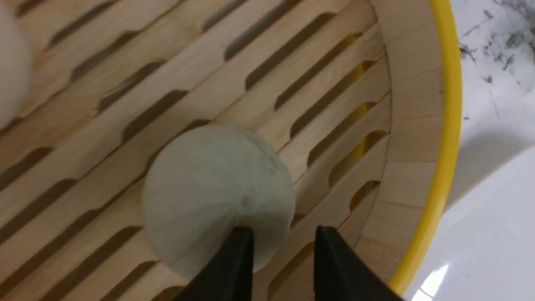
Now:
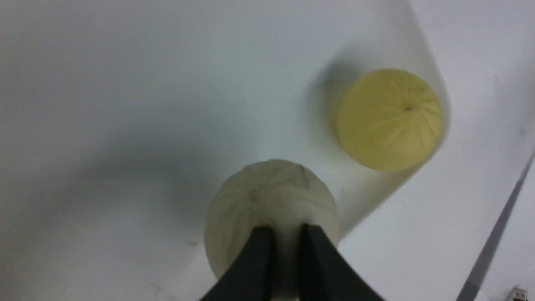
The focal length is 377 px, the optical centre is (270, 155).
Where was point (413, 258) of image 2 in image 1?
out of view
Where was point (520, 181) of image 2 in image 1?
out of view
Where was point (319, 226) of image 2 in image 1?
on the gripper
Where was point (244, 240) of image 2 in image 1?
on the gripper
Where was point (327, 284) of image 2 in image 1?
on the gripper
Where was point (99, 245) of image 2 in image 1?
out of view
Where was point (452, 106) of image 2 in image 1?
out of view
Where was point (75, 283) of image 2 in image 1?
out of view
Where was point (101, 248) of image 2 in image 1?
out of view
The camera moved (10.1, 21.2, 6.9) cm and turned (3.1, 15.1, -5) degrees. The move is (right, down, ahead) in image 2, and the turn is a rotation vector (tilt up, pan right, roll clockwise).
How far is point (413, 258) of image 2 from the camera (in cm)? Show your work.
Match in image 1: out of view, so can't triangulate
Depth ≈ 22.5 cm
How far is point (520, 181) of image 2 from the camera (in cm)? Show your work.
Match in image 1: out of view, so can't triangulate
Depth ≈ 30.7 cm
